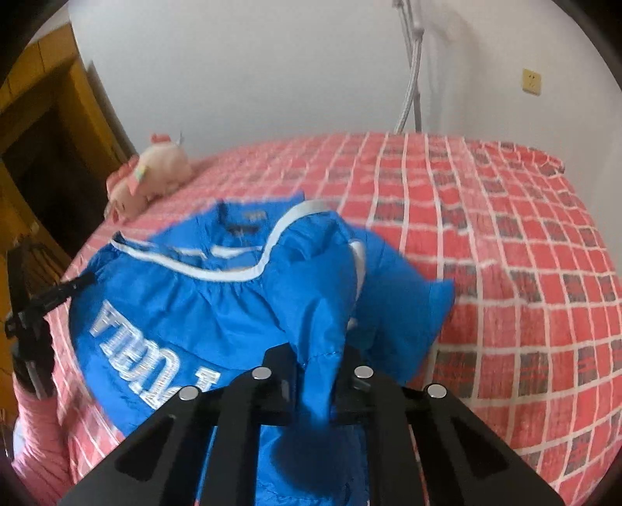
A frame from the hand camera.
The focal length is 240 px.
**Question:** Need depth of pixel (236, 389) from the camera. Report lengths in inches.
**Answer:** The camera is 2.7 inches from pixel (236, 389).

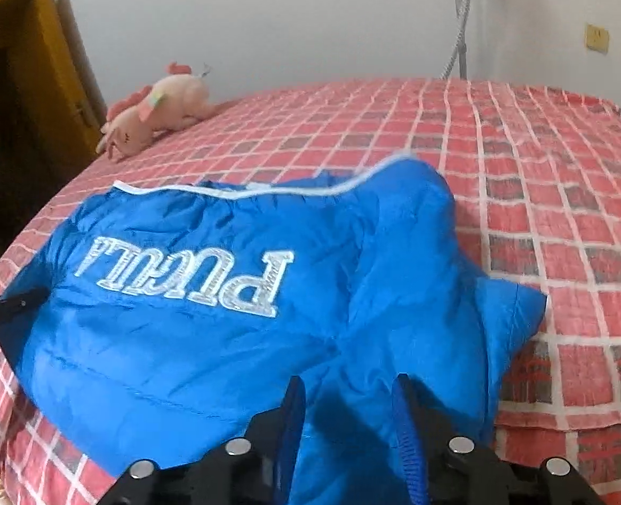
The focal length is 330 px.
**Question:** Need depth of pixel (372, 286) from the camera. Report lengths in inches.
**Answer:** The camera is 7.0 inches from pixel (372, 286).

